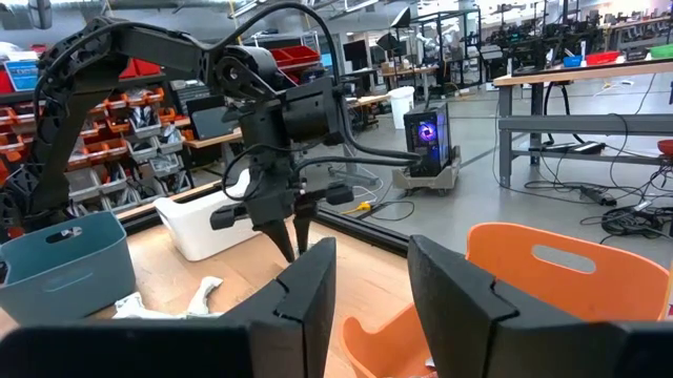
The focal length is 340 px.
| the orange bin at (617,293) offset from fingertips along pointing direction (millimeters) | 107 |
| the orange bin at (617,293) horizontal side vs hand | right |
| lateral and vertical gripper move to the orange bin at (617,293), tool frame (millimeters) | 193 right, 100 down |
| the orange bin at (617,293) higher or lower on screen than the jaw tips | lower |
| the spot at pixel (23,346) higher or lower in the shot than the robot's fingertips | lower |
